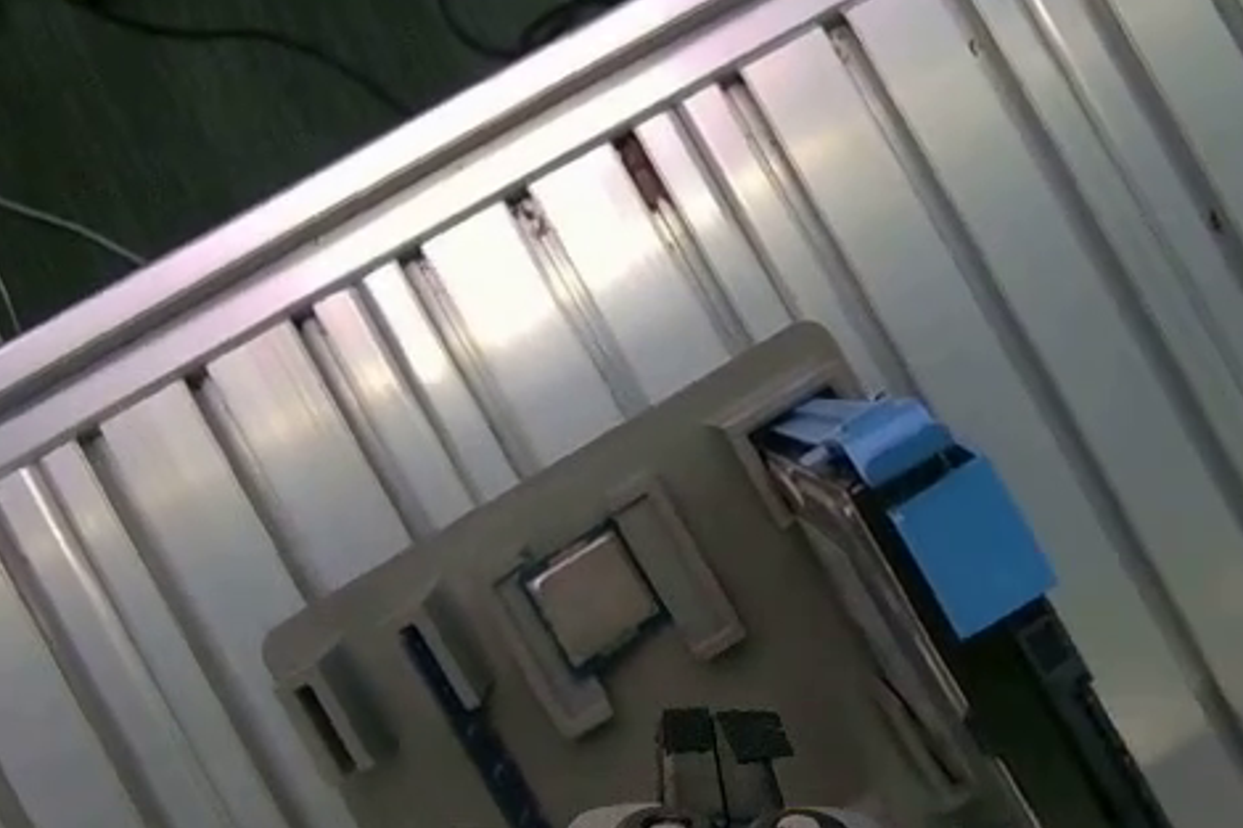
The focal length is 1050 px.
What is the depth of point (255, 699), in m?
0.339
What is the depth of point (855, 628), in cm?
33.1
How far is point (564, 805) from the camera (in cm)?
32.9
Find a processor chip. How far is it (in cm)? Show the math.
Pixel: (585, 599)
Edge pixels: (565, 550), (622, 646)
Span in pixels = √((622 − 565)² + (646 − 550)²) = 112 px
Physical span ≈ 3.4 cm
Distance from the camera = focal length × physical span ÷ span in pixels = 1050 × 3.4 ÷ 112 = 31.9 cm
